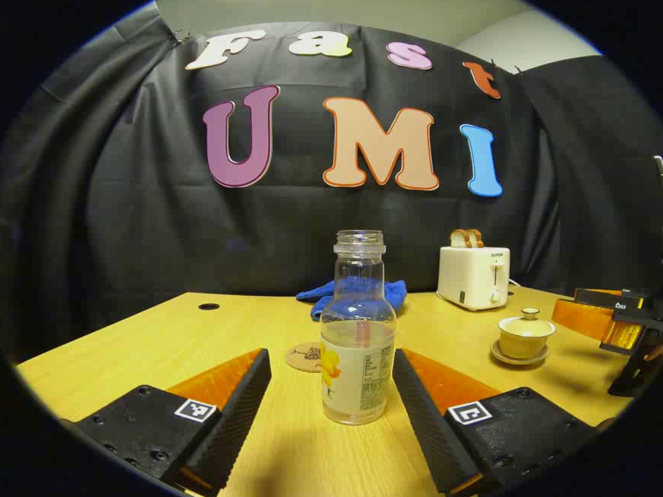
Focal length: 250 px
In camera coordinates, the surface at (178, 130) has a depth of 0.56 meters.
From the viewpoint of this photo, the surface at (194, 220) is 0.60 meters away.
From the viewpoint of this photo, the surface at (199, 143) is 0.58 meters away.
